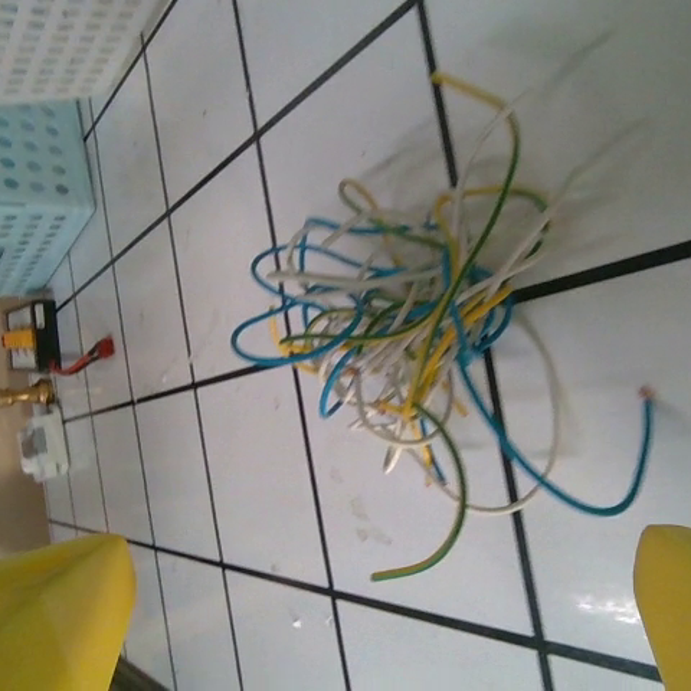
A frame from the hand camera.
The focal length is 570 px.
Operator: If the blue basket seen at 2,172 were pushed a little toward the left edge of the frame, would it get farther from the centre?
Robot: yes
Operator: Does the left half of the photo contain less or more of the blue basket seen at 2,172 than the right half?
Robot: more
